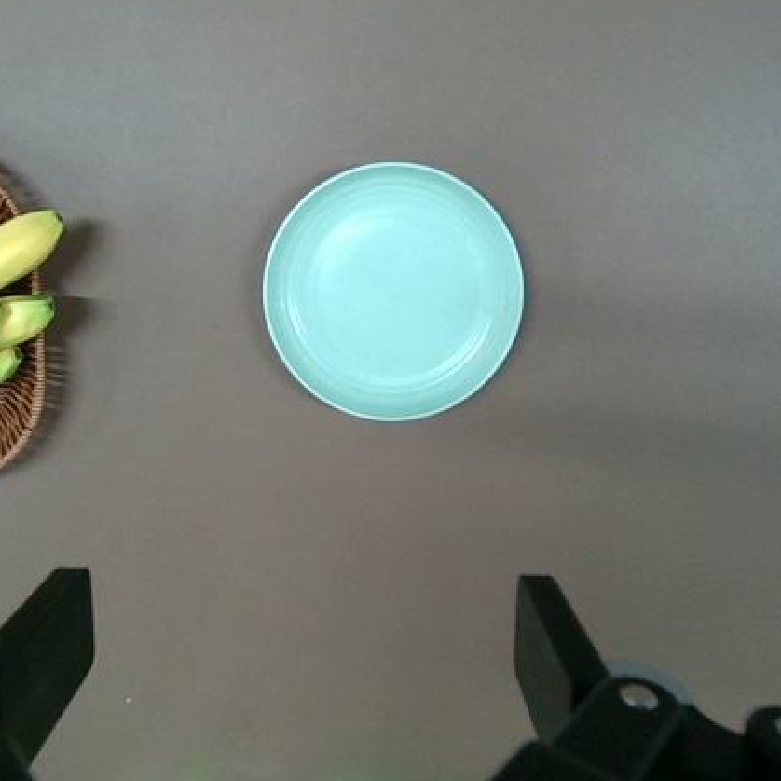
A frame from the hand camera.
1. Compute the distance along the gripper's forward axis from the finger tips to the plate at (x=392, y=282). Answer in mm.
419 millimeters
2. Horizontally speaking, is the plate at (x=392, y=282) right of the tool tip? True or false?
true
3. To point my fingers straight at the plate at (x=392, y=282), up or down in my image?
up
